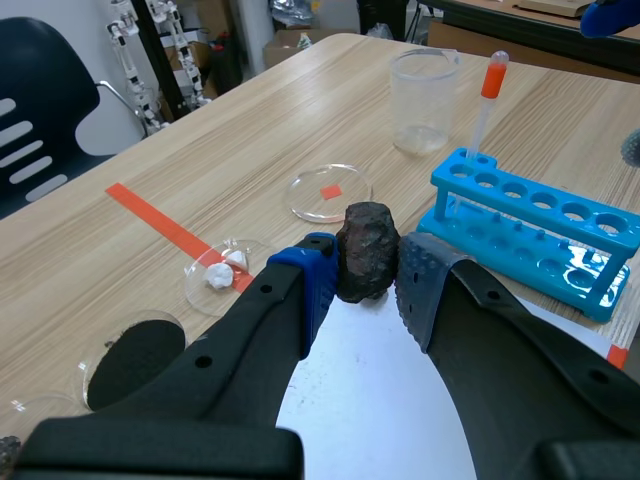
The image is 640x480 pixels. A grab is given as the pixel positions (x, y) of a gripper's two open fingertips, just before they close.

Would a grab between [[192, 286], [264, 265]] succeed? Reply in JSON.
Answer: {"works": true}

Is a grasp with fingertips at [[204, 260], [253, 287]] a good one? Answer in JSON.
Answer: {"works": true}

